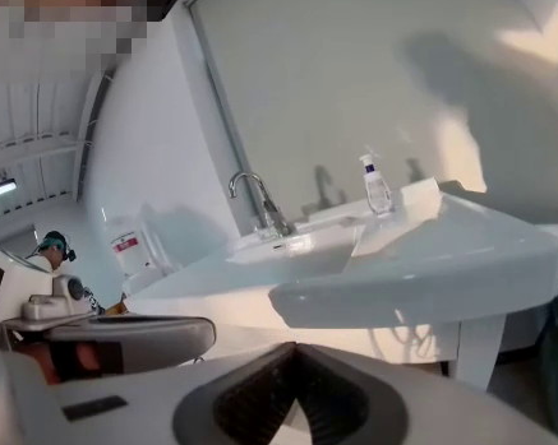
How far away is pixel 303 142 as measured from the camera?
29.83 inches

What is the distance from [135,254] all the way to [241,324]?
1454mm

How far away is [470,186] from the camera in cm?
47.1

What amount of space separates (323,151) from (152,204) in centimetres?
113.4

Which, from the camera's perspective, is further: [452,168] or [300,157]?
[300,157]

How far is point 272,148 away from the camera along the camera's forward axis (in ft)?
2.728

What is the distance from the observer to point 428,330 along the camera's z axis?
0.136m

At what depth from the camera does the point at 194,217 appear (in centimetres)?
99.3

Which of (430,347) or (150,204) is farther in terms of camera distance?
(150,204)

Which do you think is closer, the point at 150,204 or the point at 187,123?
the point at 187,123

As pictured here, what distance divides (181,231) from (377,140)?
3.539 feet

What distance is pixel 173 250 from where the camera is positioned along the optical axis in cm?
121.6

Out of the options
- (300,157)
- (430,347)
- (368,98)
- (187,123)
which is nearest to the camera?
(430,347)

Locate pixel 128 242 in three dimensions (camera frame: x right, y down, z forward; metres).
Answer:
(-1.100, 0.114, 1.243)

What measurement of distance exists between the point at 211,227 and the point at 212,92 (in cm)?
69.7

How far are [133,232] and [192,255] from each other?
611mm

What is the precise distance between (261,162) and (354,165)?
0.412m

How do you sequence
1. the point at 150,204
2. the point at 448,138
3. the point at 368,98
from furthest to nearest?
1. the point at 150,204
2. the point at 368,98
3. the point at 448,138

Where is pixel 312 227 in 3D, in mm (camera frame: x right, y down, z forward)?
(106, 15, 613)

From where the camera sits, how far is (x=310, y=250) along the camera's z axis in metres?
0.541

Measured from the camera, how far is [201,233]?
1.002 metres

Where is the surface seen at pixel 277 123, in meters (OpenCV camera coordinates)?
(-0.013, -0.424, 0.794)

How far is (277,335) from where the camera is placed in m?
0.245
